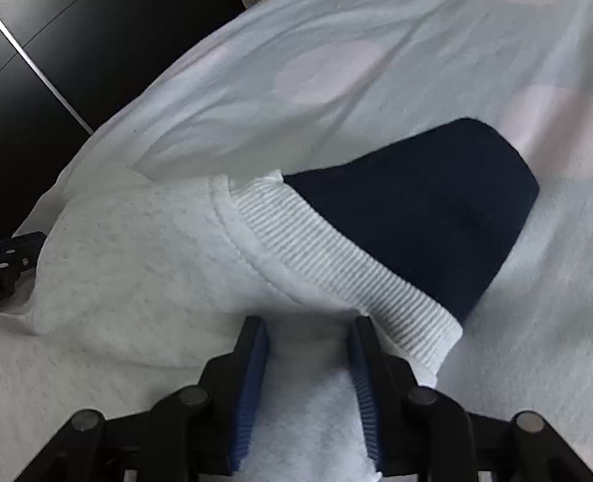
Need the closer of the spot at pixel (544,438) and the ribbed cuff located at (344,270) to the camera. spot at pixel (544,438)
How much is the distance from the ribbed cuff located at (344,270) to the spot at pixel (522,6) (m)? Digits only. 0.280
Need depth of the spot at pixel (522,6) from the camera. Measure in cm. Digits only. 21.3
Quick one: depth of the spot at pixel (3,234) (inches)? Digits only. 41.9
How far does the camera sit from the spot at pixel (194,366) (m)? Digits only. 0.125
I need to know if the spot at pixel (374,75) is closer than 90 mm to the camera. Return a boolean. false
